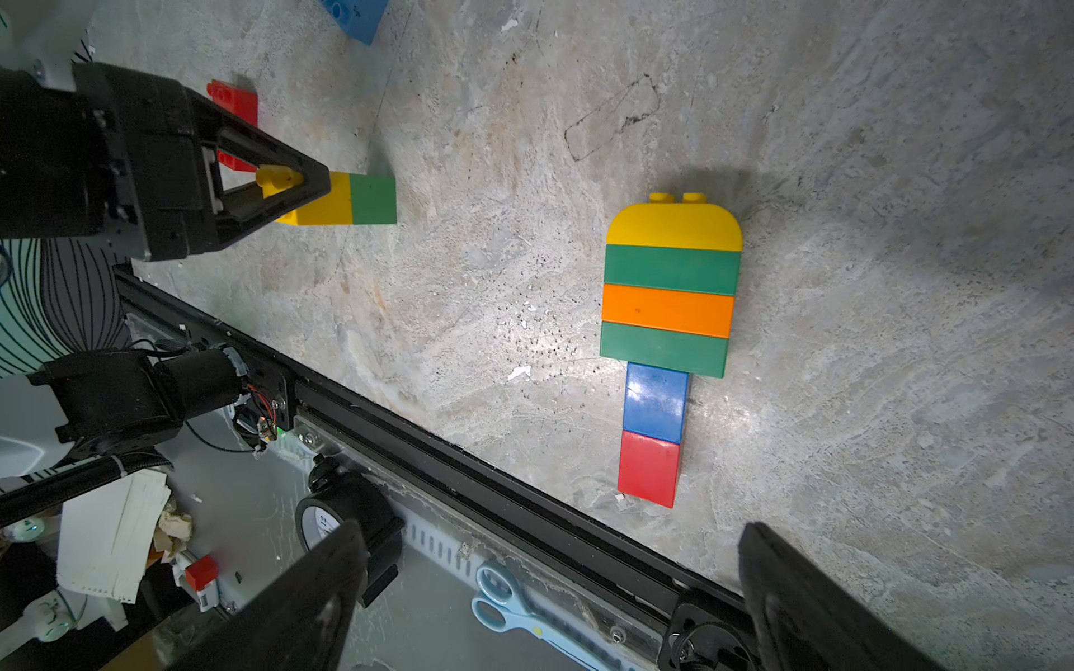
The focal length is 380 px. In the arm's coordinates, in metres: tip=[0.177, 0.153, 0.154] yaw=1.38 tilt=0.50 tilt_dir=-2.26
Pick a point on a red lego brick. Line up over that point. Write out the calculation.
Red lego brick: at (646, 457)
Where the gripper would land: (648, 383)
Gap right in the image ≈ 0.002 m
Gap up in the image ≈ -0.040 m
Image right, in the arm's axes = (cos(yaw), sin(yaw)) = (cos(1.38), sin(1.38)) = (0.190, 0.982)
Image up, in the arm's axes = (-sin(yaw), cos(yaw)) = (-0.982, 0.190)
Move = gap right * image right + gap up * image up = 0.002 * (0.190, 0.982) + (-0.040) * (-0.982, 0.190) = (0.040, -0.006) m
Goal = tip + move = (0.177, 0.153) + (0.040, -0.006) = (0.217, 0.147) m
Length of the move = sqrt(0.040^2 + (-0.006)^2) = 0.040 m
Lined up to begin with (within 0.02 m)? 0.040 >= 0.02, so no
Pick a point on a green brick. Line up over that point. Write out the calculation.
Green brick: at (688, 353)
Where the gripper would land: (648, 383)
Gap right in the image ≈ 0.019 m
Gap up in the image ≈ 0.019 m
Image right, in the arm's axes = (cos(yaw), sin(yaw)) = (cos(1.38), sin(1.38)) = (0.190, 0.982)
Image up, in the arm's axes = (-sin(yaw), cos(yaw)) = (-0.982, 0.190)
Move = gap right * image right + gap up * image up = 0.019 * (0.190, 0.982) + 0.019 * (-0.982, 0.190) = (-0.015, 0.022) m
Goal = tip + move = (0.177, 0.153) + (-0.015, 0.022) = (0.162, 0.175) m
Length of the move = sqrt((-0.015)^2 + 0.022^2) = 0.027 m
Lined up to begin with (within 0.02 m)? 0.027 >= 0.02, so no
